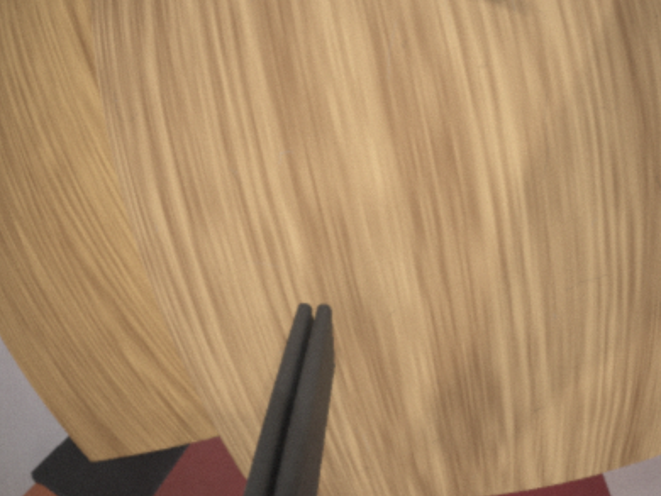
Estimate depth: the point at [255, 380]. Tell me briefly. About 130 mm.
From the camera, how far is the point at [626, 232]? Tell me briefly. The depth is 85 mm.
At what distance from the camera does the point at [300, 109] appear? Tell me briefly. Depth: 96 mm.
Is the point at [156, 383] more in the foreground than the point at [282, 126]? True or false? False.
